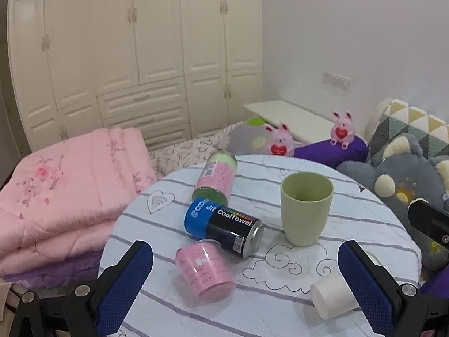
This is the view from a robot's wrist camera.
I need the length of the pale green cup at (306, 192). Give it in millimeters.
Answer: 115 millimeters.
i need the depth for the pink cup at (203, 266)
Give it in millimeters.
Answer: 255 millimeters.
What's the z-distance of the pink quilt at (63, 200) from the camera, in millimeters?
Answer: 665 millimeters.
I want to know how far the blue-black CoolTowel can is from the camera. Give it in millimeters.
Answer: 305 millimeters.
